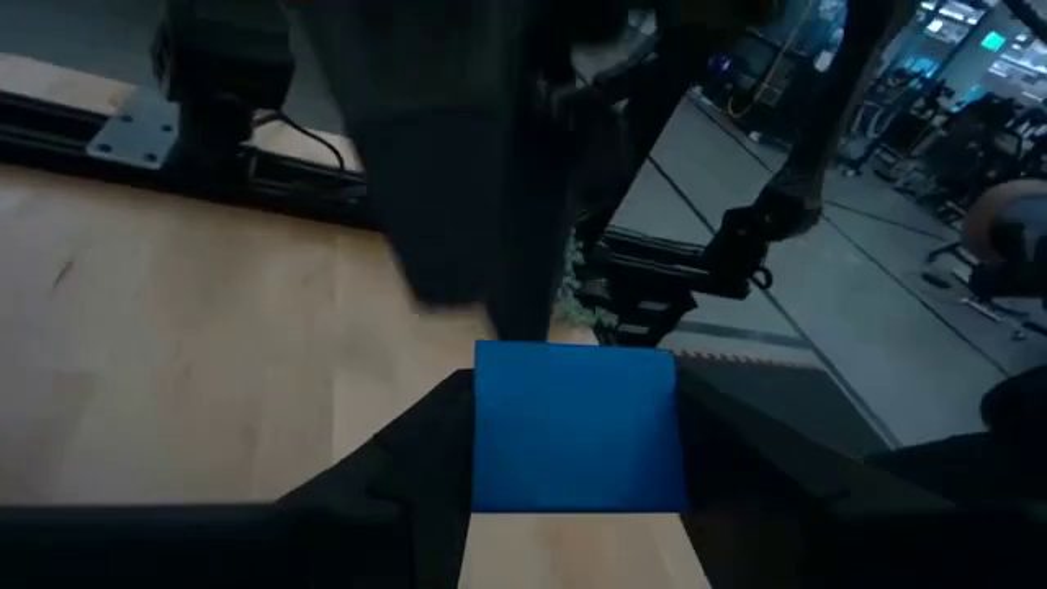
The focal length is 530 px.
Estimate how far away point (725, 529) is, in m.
0.079
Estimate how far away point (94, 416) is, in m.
0.283
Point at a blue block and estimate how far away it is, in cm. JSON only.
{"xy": [576, 442], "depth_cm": 9.3}
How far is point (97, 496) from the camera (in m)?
0.256
